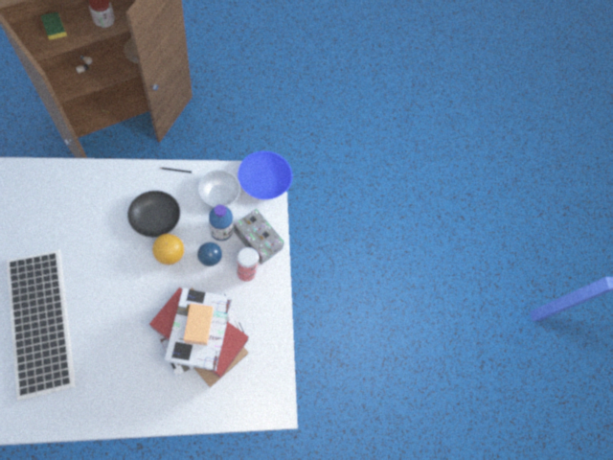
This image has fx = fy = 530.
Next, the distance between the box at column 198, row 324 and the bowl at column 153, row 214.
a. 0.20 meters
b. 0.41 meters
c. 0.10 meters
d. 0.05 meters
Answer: b
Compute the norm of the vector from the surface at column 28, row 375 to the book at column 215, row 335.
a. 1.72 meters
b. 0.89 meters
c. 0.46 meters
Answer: c
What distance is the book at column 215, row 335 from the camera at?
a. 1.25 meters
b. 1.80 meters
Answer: a
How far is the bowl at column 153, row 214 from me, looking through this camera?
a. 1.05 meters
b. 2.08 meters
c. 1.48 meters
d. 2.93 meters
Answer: c
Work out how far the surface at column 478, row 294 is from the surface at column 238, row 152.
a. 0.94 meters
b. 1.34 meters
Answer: b
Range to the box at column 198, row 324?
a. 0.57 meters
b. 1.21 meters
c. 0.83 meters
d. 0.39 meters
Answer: b
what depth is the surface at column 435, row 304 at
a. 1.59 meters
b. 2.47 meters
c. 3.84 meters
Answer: b
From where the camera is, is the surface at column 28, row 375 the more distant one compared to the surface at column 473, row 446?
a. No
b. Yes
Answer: a
